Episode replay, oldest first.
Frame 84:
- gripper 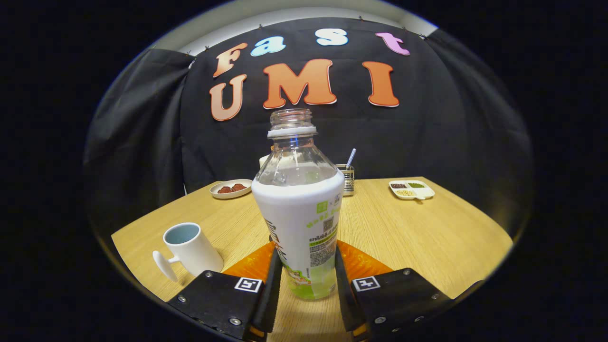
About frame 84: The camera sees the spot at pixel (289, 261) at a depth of 99 millimeters.
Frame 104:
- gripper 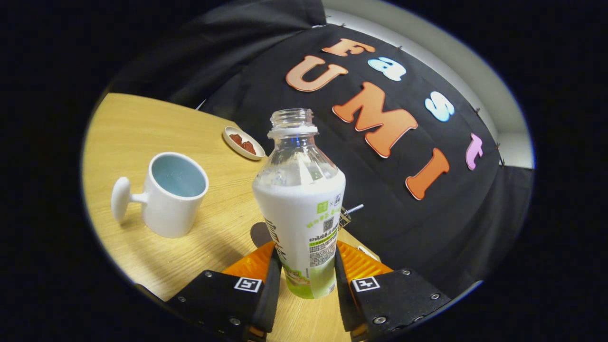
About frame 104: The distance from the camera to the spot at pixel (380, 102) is 567 millimeters.
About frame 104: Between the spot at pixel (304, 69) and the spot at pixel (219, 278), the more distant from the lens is the spot at pixel (304, 69).
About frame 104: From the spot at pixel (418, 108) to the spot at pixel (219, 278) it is 888 millimeters.
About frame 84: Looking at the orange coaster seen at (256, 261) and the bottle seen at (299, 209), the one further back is the orange coaster.
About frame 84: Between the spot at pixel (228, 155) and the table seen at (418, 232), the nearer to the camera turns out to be the table seen at (418, 232).
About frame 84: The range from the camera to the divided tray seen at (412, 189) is 432 millimeters.
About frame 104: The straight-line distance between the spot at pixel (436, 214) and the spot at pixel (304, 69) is 1111 millimeters.
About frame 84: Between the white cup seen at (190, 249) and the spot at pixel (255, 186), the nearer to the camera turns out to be the spot at pixel (255, 186).
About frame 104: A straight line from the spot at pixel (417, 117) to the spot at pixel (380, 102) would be 201 millimeters long.
